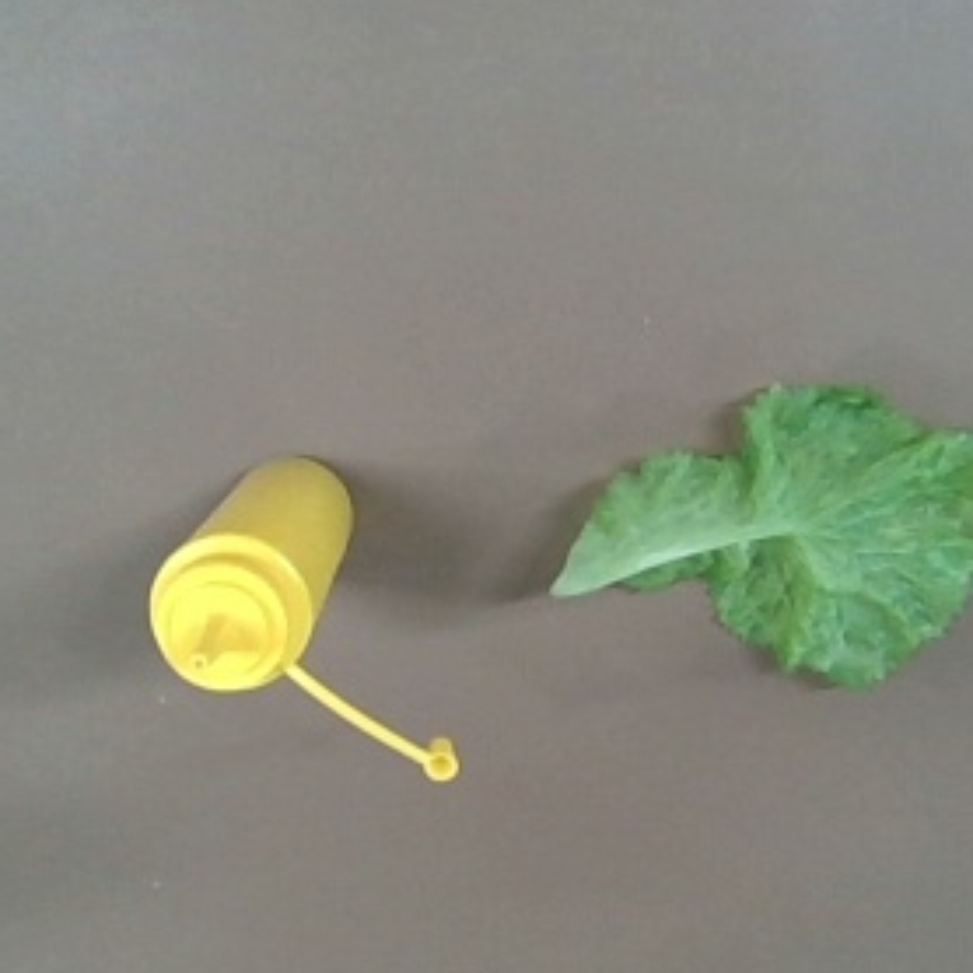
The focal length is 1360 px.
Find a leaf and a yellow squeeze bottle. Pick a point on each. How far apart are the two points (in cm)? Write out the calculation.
Leaf: pixel (834, 547), depth ≈ 51.1 cm
Yellow squeeze bottle: pixel (243, 589), depth ≈ 38.0 cm
Offset across the image ≈ 20.0 cm
Depth offset = 51.1 − 38.0 = 13.1 cm
Total distance = √(offset across the image² + depth offset²) = √(20.0² + 13.1²) = 23.9 cm
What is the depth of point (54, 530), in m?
0.529
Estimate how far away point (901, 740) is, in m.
0.556
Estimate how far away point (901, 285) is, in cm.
50.9
